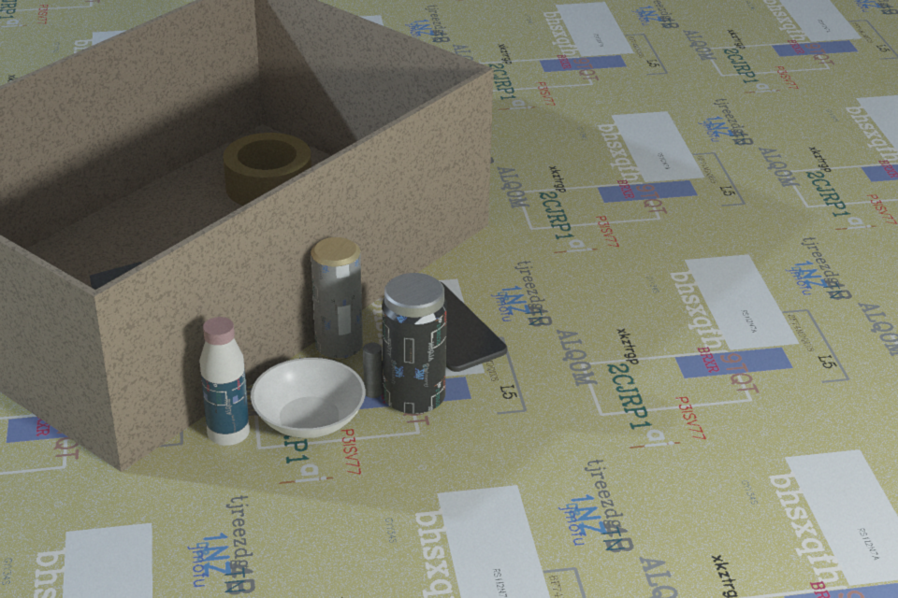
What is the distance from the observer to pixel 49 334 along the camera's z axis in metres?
1.513

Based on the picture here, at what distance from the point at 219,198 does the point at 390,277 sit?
0.298 metres

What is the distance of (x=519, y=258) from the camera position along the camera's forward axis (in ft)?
6.125

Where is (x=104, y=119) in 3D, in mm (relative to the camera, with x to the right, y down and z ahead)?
(-424, -222, 1882)

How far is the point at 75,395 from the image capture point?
153.6 centimetres

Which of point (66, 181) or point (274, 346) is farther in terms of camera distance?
point (66, 181)

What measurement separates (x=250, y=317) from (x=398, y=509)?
0.885ft

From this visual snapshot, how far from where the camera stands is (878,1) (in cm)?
247.4

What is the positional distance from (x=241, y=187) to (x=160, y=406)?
45.3 centimetres

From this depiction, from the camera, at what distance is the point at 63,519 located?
1.492 metres

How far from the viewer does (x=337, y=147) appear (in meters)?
2.037

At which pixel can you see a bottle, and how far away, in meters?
(224, 383), 1.535 meters

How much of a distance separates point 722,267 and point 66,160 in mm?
808

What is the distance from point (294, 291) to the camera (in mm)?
1659

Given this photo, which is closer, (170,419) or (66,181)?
(170,419)

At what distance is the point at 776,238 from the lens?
1.909m

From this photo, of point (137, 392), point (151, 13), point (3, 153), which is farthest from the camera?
point (151, 13)

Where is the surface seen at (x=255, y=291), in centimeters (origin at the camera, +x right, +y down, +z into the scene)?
(-20.3, -0.7, 160.6)
